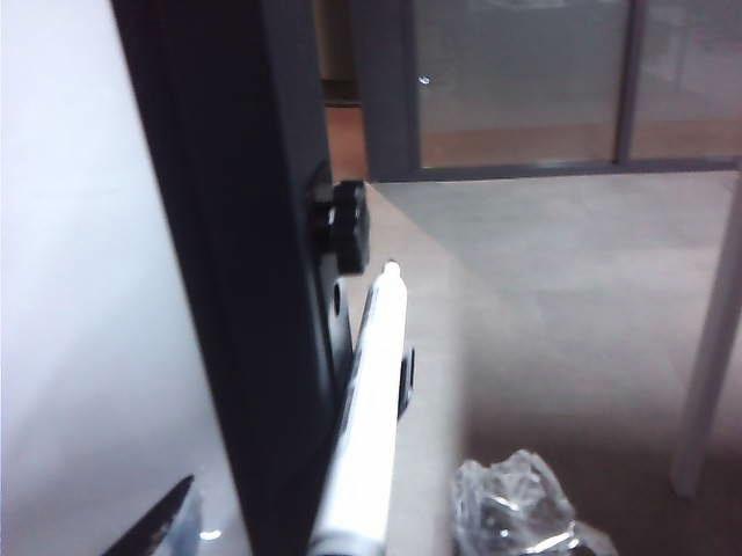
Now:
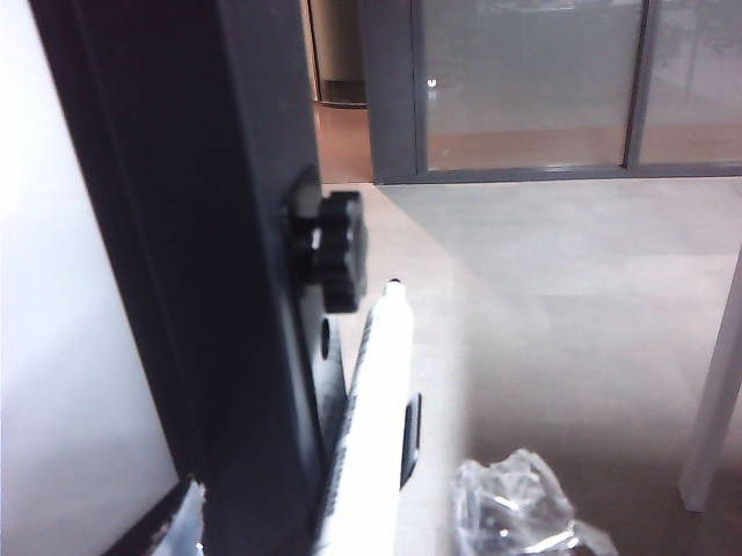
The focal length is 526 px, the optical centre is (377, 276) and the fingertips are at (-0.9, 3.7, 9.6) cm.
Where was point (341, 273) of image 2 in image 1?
[351, 243]
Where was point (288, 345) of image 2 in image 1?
[311, 300]
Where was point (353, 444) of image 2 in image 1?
[359, 386]
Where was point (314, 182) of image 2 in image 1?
[329, 172]
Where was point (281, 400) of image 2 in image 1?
[304, 342]
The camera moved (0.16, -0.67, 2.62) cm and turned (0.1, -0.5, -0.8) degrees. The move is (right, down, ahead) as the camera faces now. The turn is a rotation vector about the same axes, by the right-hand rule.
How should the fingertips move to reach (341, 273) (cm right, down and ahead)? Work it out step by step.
Match in image 1: (351, 243)
Lens distortion: small
Without the rotation = (351, 243) rotated by (-0.1, 0.5, 0.8) degrees = (356, 244)
Disparity in y = 244 - 273 = -29 px
Pixels from centre = 244 - 276 = -32 px
Depth = (focal length * move down - pixels from centre * move ahead) / disparity = (526 * (-0.67) - (-32) * 2.62) / (-29) = (-352.42 - (-83.84)) / (-29) = -268.58 / (-29) = 9.3 cm
Right of the camera = (x - centre x) * depth / focal length = (341 - 377) * 9.3 / 526 = -0.6 cm
Down from the camera = (y - centre y) * depth / focal length = (273 - 276) * 9.3 / 526 = -0.1 cm
From the fingertips = (right, down, depth) - fingertips = (-0.6, -0.1, 9.3) - (-0.9, 3.7, 9.6) = (0.3, -3.8, -0.3) cm
Would the fingertips close on that exact spot? no
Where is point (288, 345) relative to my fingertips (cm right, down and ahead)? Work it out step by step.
Match in image 1: (311, 300)
Lens distortion: small
Without the rotation = (311, 300) rotated by (-0.1, 0.5, 0.8) degrees = (315, 300)
Disparity in y = 300 - 345 = -45 px
Pixels from centre = 300 - 276 = 24 px
Depth = (focal length * move down - pixels from centre * move ahead) / disparity = (526 * (-0.67) - 24 * 2.62) / (-45) = (-352.42 - 62.88) / (-45) = -415.3 / (-45) = 9.2 cm
Right of the camera = (x - centre x) * depth / focal length = (288 - 377) * 9.2 / 526 = -1.6 cm
Down from the camera = (y - centre y) * depth / focal length = (345 - 276) * 9.2 / 526 = 1.2 cm
From the fingertips = (right, down, depth) - fingertips = (-1.6, 1.2, 9.2) - (-0.9, 3.7, 9.6) = (-0.7, -2.5, -0.4) cm
Would the fingertips close on that exact spot? no
